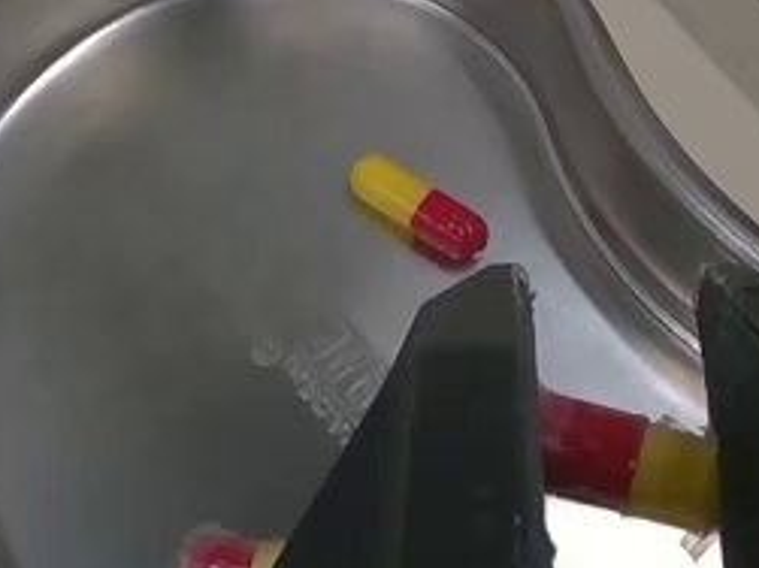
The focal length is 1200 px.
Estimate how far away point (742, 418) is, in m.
0.084
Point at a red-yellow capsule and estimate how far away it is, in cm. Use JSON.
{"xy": [433, 219], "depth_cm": 17.5}
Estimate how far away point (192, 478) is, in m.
0.156
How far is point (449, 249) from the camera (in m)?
0.174
